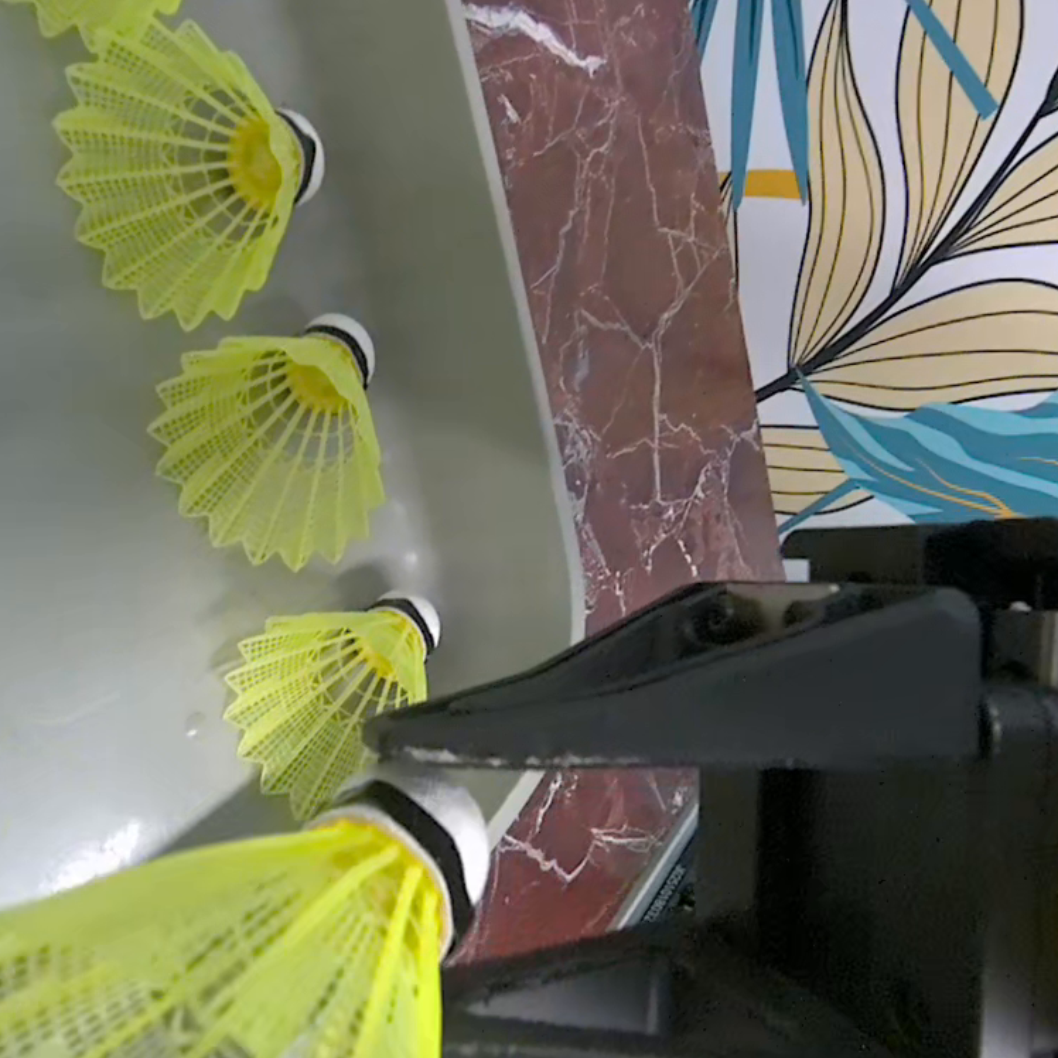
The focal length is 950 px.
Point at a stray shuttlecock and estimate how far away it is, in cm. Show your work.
Location: (268, 425)
Edges: (159, 472), (374, 429)
Span in the image = √((374 − 159)² + (472 − 429)²) = 219 px
Physical span ≈ 6.3 cm
Distance from the camera = focal length × physical span ÷ span in the image = 950 × 6.3 ÷ 219 = 27.3 cm
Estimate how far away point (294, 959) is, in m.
0.109
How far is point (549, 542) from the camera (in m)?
0.320
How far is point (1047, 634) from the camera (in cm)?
13.4
